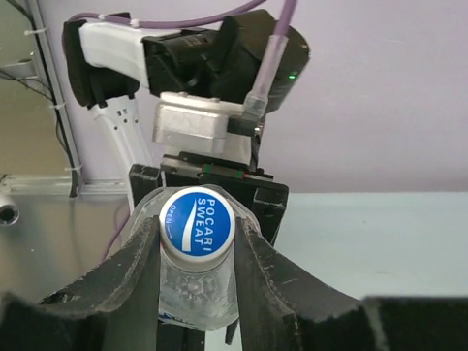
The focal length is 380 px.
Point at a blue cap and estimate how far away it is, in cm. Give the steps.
Position in the image: (197, 218)
Edge pixels: (161, 228), (234, 228)
Size in pixels = 234 − 161 = 73 px
True size ≈ 2.7 cm
Distance = focal length × true size / size in pixels = 380 × 2.7 / 73 = 14.1 cm
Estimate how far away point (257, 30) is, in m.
0.275
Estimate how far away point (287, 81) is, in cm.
27.2
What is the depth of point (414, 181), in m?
0.919
